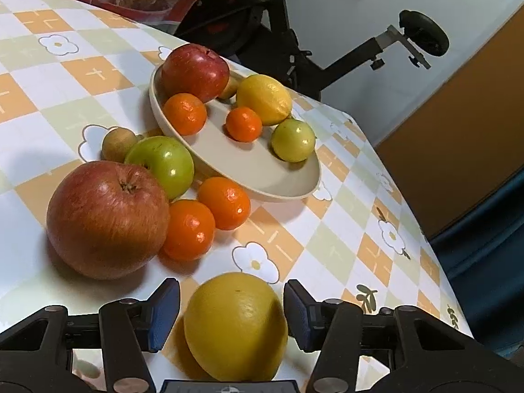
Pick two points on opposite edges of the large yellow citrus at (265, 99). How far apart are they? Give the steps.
True size ~ 6.2 cm
Opposite edges: (241, 81), (287, 115)
Apparent size = sqrt((287 - 241)**2 + (115 - 81)**2) = 57 px
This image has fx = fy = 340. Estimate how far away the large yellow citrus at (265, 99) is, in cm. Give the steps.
Distance from the camera = focal length * true size / apparent size = 340 * 6.2 / 57 = 37.0 cm
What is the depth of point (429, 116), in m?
0.760
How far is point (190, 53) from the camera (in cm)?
27.1
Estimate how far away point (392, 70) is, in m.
1.227
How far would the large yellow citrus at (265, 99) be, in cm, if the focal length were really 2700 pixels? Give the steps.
Distance from the camera = focal length * true size / apparent size = 2700 * 6.2 / 57 = 293.7 cm
